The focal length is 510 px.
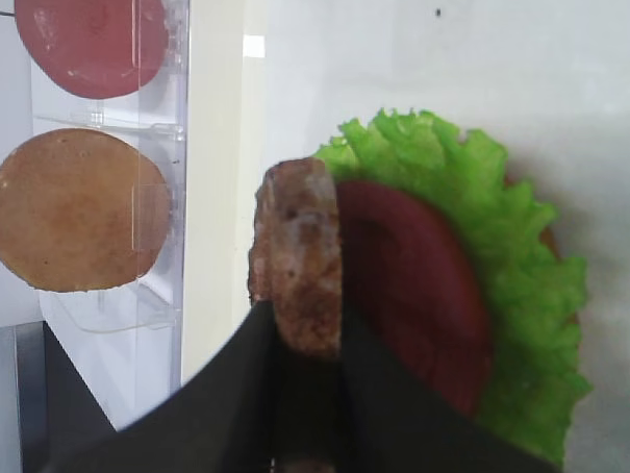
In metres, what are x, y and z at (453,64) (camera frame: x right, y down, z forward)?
(0.041, -0.051, 0.151)

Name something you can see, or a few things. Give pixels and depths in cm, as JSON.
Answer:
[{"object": "red tomato slice", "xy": [418, 293], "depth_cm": 12.6}]

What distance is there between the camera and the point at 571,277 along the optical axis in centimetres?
11.2

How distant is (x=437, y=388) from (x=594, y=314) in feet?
0.143

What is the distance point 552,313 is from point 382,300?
39 mm

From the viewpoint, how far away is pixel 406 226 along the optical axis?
0.129 meters

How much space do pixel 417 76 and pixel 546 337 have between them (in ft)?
0.291

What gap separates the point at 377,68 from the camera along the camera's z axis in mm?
175

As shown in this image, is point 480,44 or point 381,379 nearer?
point 381,379

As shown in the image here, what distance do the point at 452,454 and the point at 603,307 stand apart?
0.084 meters

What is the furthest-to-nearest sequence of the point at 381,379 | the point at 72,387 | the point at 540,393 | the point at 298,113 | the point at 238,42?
the point at 72,387 > the point at 238,42 > the point at 298,113 > the point at 540,393 > the point at 381,379

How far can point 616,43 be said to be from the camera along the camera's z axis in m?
0.117

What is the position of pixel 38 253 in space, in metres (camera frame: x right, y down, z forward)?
(-0.152, 0.009, 0.280)

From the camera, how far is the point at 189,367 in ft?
0.904

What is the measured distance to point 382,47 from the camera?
0.565ft

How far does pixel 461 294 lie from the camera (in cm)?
12.1

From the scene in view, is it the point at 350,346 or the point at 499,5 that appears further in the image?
the point at 499,5

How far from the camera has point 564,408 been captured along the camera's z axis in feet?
0.383
